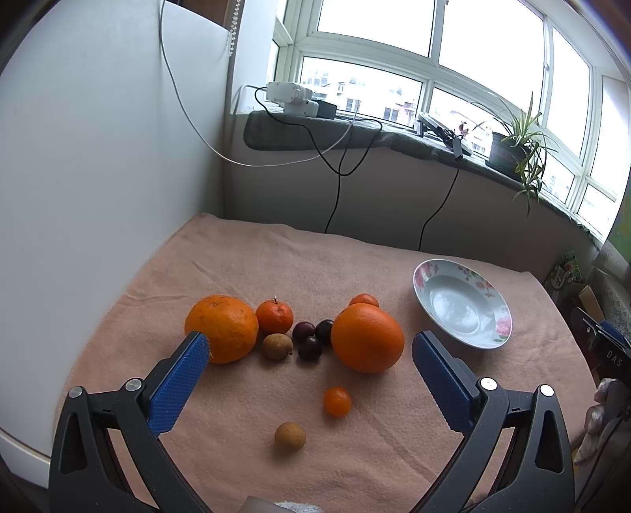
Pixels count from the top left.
Q: Pushing the big smooth orange near (367, 338) away from the large orange near (222, 328): right or left, camera view? Return JSON.
A: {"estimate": "right"}
Q: If you walked around to the far side and faced the camera, would the big smooth orange near (367, 338) be on your right or left relative to the large orange near (222, 328)? Return JSON.
A: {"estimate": "left"}
